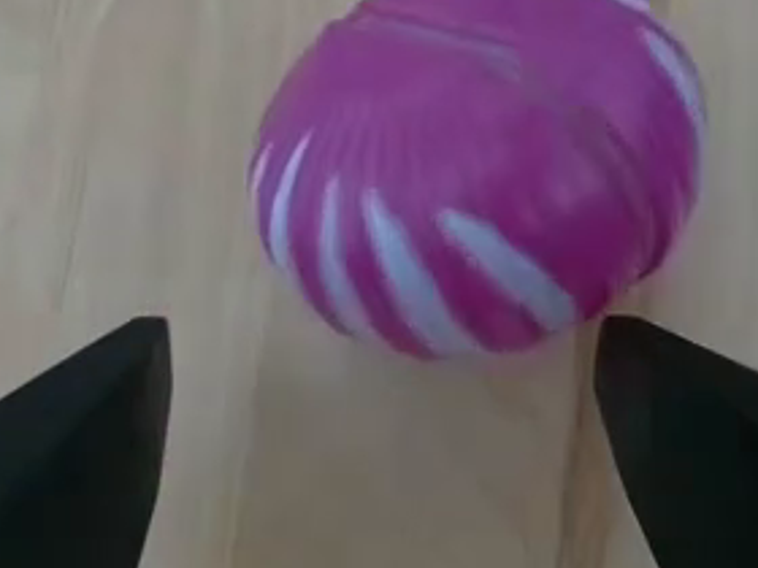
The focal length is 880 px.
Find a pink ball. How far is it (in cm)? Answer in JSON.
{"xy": [475, 171], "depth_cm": 8.9}
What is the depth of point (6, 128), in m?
0.15
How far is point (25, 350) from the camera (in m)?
0.14
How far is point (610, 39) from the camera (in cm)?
9.3
